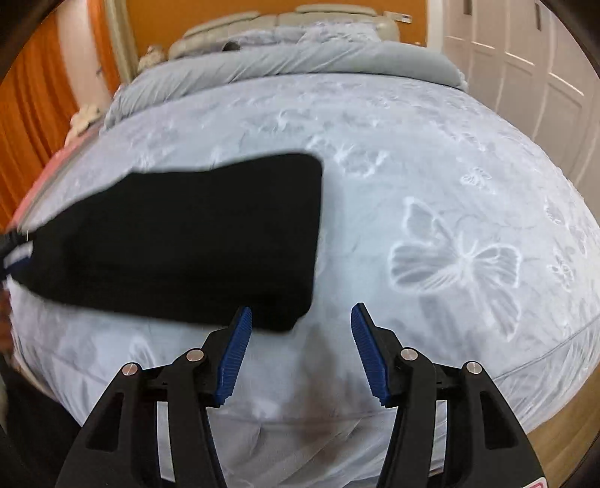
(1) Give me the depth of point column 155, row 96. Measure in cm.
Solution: Roughly 78.0 centimetres from the viewpoint.
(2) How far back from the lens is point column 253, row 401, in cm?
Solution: Around 12.7 centimetres.
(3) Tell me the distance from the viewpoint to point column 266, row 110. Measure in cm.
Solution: Estimated at 43.0 centimetres.
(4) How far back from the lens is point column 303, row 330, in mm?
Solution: Somewhere near 156 millimetres.
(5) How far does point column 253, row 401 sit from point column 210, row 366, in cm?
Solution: Roughly 7.8 centimetres in a straight line.
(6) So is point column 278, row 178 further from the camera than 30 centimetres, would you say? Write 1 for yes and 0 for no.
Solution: 0
